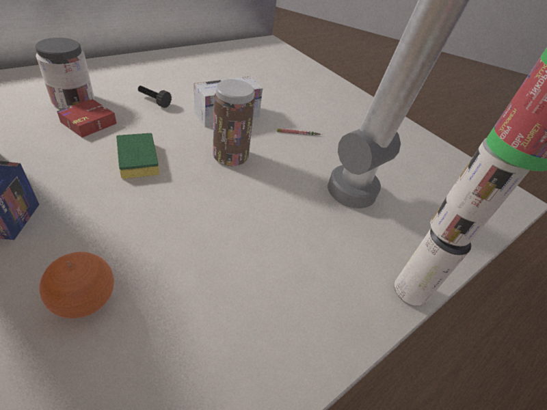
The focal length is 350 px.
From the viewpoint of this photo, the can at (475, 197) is 38.8 centimeters away.
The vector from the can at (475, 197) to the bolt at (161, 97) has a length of 67.1 centimeters.
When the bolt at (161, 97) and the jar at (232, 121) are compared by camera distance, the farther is the bolt.
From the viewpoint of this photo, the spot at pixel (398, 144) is 61.5 centimeters away.
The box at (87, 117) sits 70.9 centimeters from the camera.
